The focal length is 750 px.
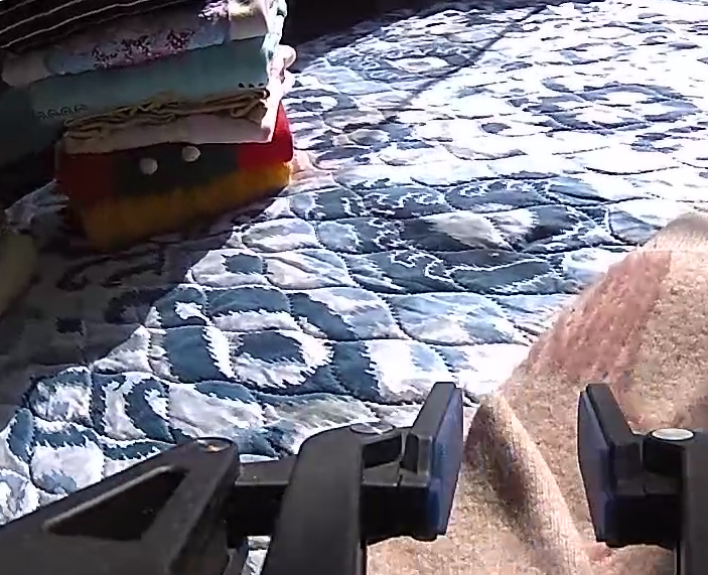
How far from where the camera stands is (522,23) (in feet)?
2.75

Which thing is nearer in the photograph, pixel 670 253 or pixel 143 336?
pixel 670 253

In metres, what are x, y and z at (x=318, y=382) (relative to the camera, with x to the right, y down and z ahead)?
(-0.017, 0.045, 0.356)

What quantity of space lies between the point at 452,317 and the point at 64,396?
0.22 metres

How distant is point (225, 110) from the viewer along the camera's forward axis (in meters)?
0.53

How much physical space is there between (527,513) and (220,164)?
39.1 cm

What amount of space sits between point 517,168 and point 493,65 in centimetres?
27.3

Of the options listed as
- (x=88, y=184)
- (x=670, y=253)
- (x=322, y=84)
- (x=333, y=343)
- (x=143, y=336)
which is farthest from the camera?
(x=322, y=84)

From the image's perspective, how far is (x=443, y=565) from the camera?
227 mm

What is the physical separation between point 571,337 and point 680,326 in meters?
0.04

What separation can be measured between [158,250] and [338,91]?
0.31 m

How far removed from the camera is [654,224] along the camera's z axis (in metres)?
0.38

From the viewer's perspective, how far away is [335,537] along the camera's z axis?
0.08 m

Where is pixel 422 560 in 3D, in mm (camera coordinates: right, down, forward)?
(19, 88, 231)

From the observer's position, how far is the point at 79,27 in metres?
0.49

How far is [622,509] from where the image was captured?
0.311 ft

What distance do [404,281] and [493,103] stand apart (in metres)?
0.28

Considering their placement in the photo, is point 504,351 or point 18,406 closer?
point 504,351

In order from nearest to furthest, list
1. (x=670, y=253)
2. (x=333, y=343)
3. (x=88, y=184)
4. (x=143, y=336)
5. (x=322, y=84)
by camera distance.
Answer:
(x=670, y=253) < (x=333, y=343) < (x=143, y=336) < (x=88, y=184) < (x=322, y=84)

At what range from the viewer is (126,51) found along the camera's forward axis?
1.612ft

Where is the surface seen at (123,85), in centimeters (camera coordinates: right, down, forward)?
(-17.0, -13.9, 50.9)

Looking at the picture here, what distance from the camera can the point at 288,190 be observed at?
575mm

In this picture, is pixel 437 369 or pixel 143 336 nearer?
pixel 437 369
